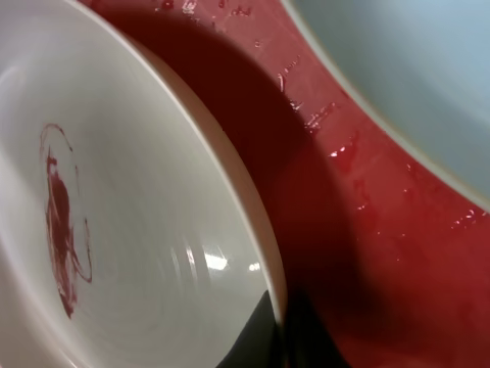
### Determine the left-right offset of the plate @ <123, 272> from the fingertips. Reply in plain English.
I'd say 6.4 cm to the left.

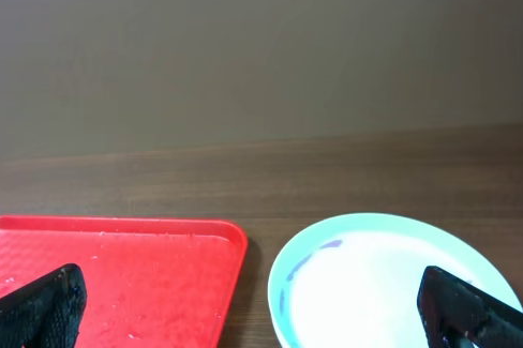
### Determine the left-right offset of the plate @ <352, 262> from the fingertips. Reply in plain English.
I'd say 9.4 cm to the right.

